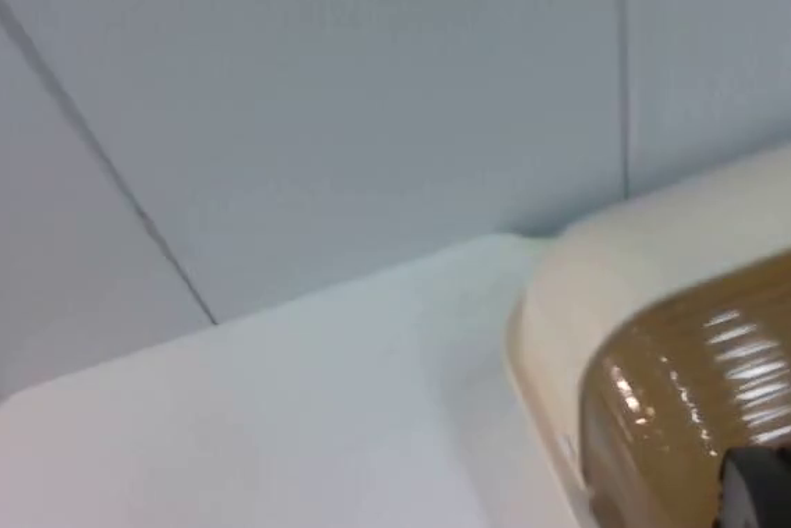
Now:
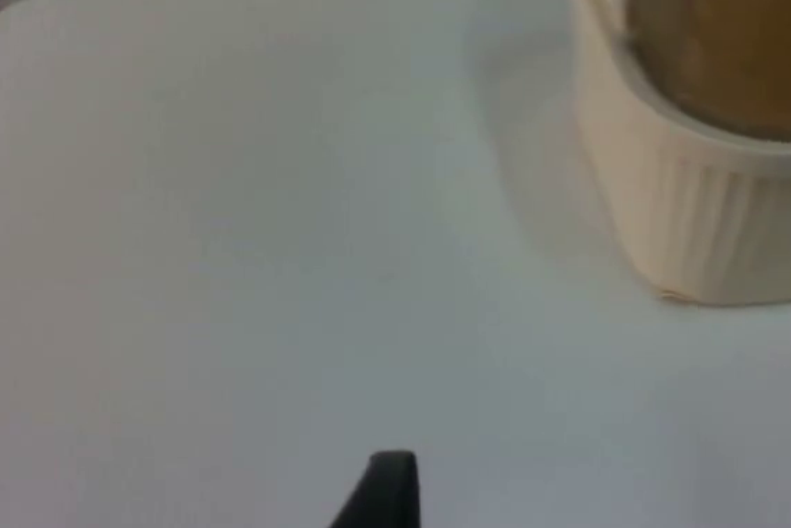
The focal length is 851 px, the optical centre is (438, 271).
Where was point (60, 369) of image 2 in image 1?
out of view
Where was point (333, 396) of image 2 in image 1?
out of view
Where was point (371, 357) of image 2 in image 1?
out of view
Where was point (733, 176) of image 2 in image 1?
out of view
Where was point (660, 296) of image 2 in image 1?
out of view
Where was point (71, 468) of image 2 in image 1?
out of view
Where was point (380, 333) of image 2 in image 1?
out of view
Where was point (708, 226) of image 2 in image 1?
out of view
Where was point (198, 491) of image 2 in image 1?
out of view
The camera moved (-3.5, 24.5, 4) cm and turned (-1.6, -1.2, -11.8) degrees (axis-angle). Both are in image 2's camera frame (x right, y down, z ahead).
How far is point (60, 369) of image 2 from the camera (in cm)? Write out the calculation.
In image 1: out of view, so can't triangulate
Estimated depth: about 48.2 cm
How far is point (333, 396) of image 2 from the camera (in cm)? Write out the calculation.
In image 1: out of view, so can't triangulate
Estimated depth: about 46.4 cm
